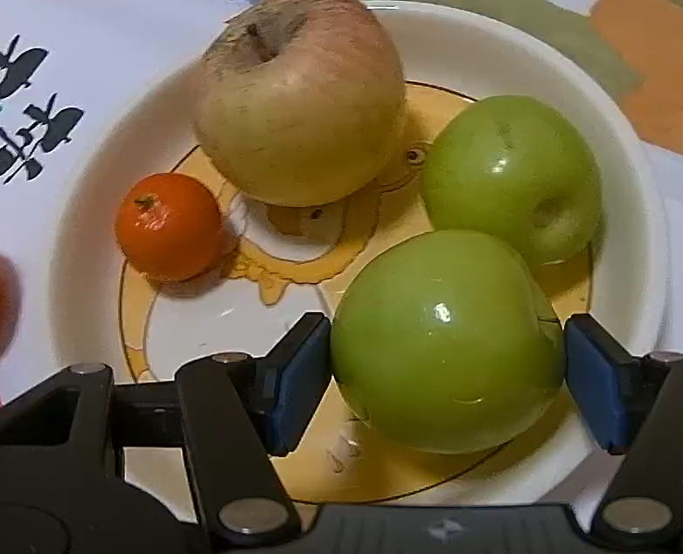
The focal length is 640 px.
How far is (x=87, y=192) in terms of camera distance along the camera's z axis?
225mm

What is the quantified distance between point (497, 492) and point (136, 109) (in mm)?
184

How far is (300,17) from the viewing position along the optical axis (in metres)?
0.189

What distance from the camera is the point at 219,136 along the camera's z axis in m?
0.194

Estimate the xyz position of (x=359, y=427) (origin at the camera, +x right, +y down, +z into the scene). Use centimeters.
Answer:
(0.5, 4.5, 19.2)

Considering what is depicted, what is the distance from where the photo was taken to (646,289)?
0.538ft

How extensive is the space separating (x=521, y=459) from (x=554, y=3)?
1.528 ft

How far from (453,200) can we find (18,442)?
13.6 centimetres

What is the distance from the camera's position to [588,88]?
0.200 metres

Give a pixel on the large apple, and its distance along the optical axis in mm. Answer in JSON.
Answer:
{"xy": [300, 96], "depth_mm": 181}

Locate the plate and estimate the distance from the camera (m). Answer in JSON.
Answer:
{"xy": [644, 195], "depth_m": 0.176}

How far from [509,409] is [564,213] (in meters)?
0.073

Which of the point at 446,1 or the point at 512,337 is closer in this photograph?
the point at 512,337

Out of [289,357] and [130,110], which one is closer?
[289,357]

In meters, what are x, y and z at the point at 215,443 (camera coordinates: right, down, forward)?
(-0.016, 0.021, 0.080)

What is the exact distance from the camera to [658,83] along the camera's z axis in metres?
0.448

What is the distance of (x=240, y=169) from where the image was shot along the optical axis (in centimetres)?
19.8

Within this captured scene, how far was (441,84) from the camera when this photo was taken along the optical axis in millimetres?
242

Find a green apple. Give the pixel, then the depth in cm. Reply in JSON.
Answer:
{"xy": [447, 341], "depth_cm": 12.1}

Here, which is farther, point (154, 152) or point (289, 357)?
point (154, 152)
